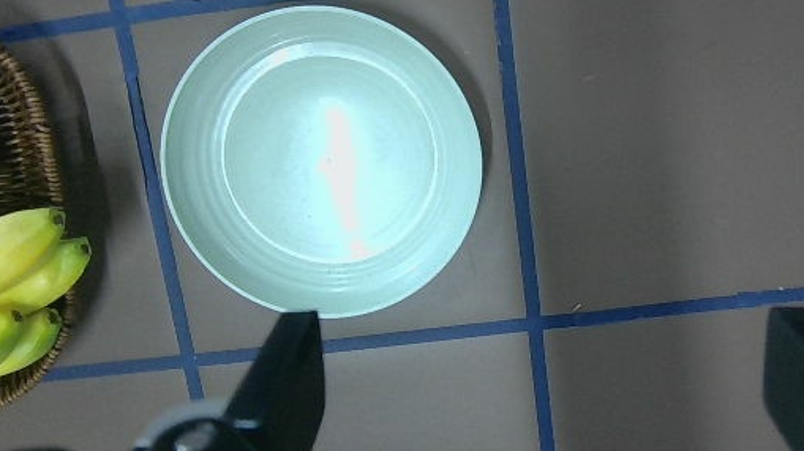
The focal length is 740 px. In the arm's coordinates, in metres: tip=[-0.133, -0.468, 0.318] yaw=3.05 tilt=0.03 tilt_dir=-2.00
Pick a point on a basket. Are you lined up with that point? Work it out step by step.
Basket: pixel (22, 175)
Spot straight below the gripper: (513, 120)
Error right in the image: about -0.316 m
Error up in the image: about -0.031 m
Image right, in the arm's axes = (cos(yaw), sin(yaw)) = (cos(3.05), sin(3.05)) = (-0.996, 0.091)
Image up, in the arm's axes = (-sin(yaw), cos(yaw)) = (-0.091, -0.996)
Move = error right * image right + error up * image up = -0.316 * (-0.996, 0.091) + (-0.031) * (-0.091, -0.996) = (0.318, 0.002) m
Target = tip + move = (-0.133, -0.468) + (0.318, 0.002) = (0.185, -0.466) m
Distance to move = sqrt(0.318^2 + 0.002^2) = 0.318 m
Lined up (within 0.02 m)? 0.318 >= 0.02, so no
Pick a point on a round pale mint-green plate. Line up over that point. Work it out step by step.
Round pale mint-green plate: pixel (321, 144)
Spot straight below the gripper: (513, 120)
Error right in the image: about -0.122 m
Error up in the image: about -0.013 m
Image right, in the arm's axes = (cos(yaw), sin(yaw)) = (cos(3.05), sin(3.05)) = (-0.996, 0.091)
Image up, in the arm's axes = (-sin(yaw), cos(yaw)) = (-0.091, -0.996)
Move = error right * image right + error up * image up = -0.122 * (-0.996, 0.091) + (-0.013) * (-0.091, -0.996) = (0.123, 0.002) m
Target = tip + move = (-0.133, -0.468) + (0.123, 0.002) = (-0.010, -0.466) m
Distance to move = sqrt(0.123^2 + 0.002^2) = 0.123 m
Lined up already (within 0.02 m)? 0.123 >= 0.02, so no
